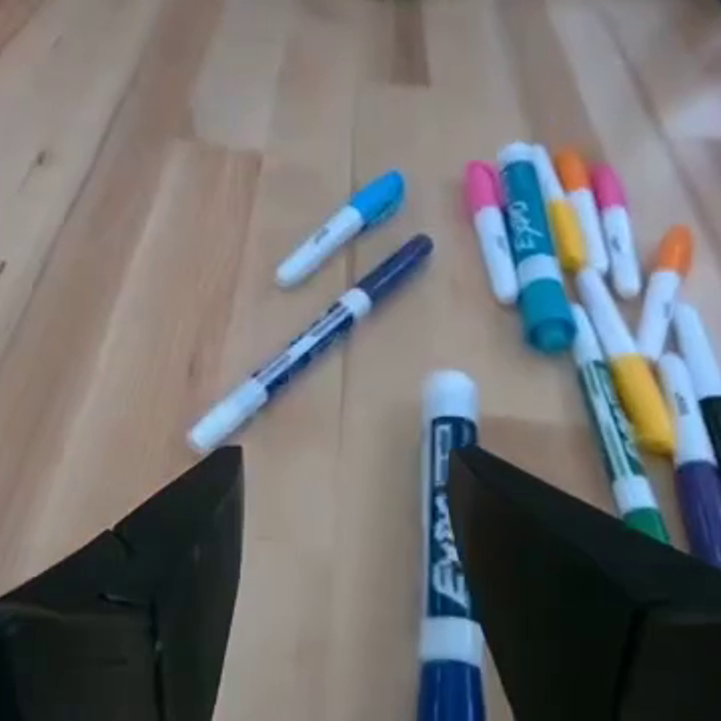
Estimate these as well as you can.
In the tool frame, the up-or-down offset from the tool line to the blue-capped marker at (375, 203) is 2.5 cm up.
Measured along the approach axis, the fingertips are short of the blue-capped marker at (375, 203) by 19.5 cm.
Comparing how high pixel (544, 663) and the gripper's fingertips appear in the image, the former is lower.
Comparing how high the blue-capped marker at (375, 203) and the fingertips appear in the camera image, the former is higher.
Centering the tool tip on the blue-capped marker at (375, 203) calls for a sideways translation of 2.5 cm to the right.
